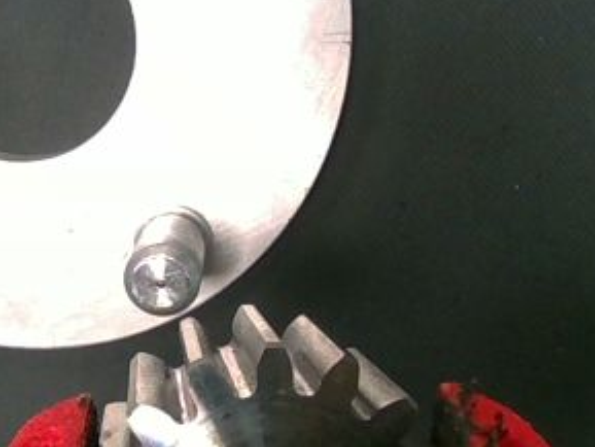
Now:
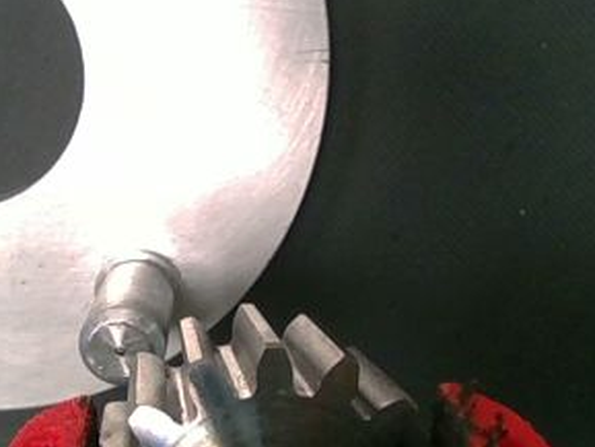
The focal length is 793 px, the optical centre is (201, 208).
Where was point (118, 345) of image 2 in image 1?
[159, 278]
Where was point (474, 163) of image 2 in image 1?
[475, 141]
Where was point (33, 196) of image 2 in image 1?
[82, 155]
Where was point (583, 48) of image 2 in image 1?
[575, 42]
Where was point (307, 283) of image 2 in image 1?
[323, 243]
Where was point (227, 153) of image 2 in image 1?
[258, 121]
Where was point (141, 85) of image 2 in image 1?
[185, 58]
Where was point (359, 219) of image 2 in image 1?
[371, 187]
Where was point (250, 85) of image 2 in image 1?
[281, 61]
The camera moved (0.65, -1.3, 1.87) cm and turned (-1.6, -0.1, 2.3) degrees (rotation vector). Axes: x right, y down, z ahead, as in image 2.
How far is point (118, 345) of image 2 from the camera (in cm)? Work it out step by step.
In image 1: (159, 278)
Lens distortion: small
Without the rotation = (159, 278) rotated by (1.6, 0.1, -2.3) degrees = (163, 257)
Disparity in y = 257 - 345 = -88 px
Pixels from centre = 257 - 208 = 49 px
Depth = (focal length · move down - pixels from centre · move ahead) / disparity = (793 · (-1.3) - 49 · 1.87) / (-88) = (-1030.9 - 91.63) / (-88) = -1122.53 / (-88) = 12.8 cm
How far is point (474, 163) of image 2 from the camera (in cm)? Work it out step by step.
In image 1: (475, 141)
Lens distortion: small
Without the rotation = (475, 141) rotated by (1.6, 0.1, -2.3) degrees = (474, 108)
Disparity in y = 108 - 163 = -55 px
Pixels from centre = 108 - 208 = -100 px
Depth = (focal length · move down - pixels from centre · move ahead) / disparity = (793 · (-1.3) - (-100) · 1.87) / (-55) = (-1030.9 - (-187)) / (-55) = -843.9 / (-55) = 15.3 cm
